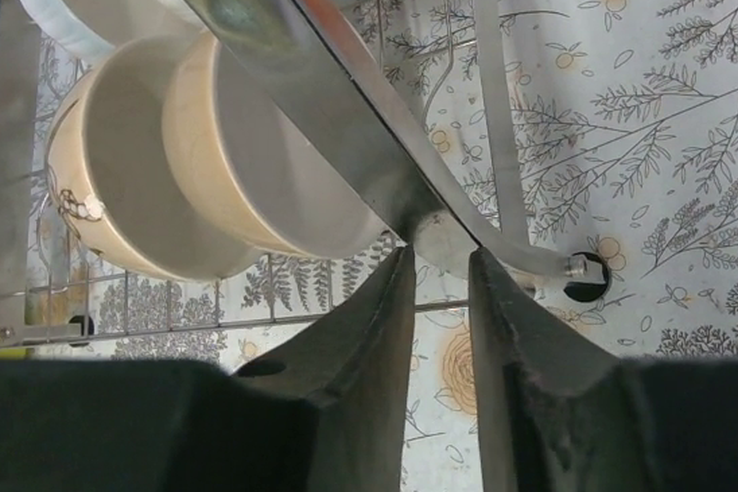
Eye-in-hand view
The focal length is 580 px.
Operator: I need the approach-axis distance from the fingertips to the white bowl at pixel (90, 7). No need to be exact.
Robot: 7 in
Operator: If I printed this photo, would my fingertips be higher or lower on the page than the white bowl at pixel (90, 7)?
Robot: lower
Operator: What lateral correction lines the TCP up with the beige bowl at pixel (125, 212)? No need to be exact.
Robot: left: 5 in
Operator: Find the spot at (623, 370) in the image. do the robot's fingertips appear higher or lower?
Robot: higher
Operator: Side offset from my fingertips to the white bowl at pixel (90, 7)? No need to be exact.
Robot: left: 7 in
